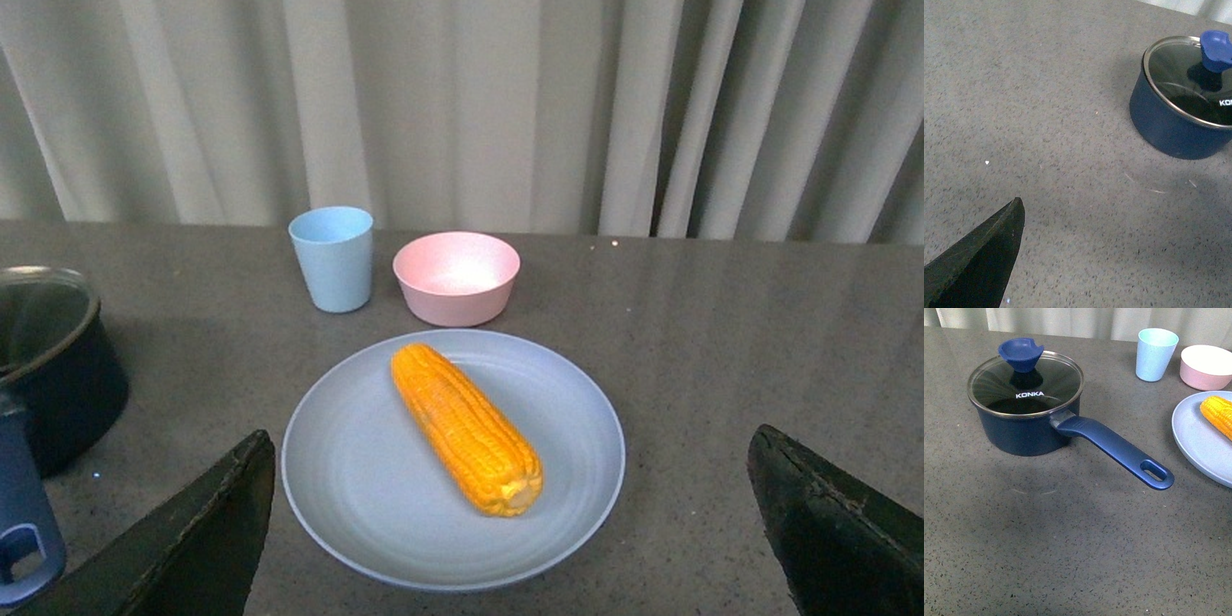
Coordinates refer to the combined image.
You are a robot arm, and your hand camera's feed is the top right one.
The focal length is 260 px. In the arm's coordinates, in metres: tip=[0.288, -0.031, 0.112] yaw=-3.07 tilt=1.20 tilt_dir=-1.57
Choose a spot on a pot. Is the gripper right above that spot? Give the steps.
Pot: at (1183, 119)
Spot straight below the gripper: (1068, 297)
Offset right in the picture ≈ 0.103 m
Offset up in the picture ≈ 0.168 m
Picture right, in the arm's axes = (cos(yaw), sin(yaw)) = (cos(-3.07), sin(-3.07)) = (-0.997, -0.072)
Picture up, in the arm's axes = (-sin(yaw), cos(yaw)) = (0.072, -0.997)
Move = offset right * picture right + offset up * picture up = 0.103 * (-0.997, -0.072) + 0.168 * (0.072, -0.997) = (-0.091, -0.175) m
Goal = tip + move = (0.288, -0.031) + (-0.091, -0.175) = (0.197, -0.206) m
Distance to move = sqrt((-0.091)^2 + (-0.175)^2) = 0.197 m
Lined up (within 0.02 m)? 0.197 >= 0.02, so no
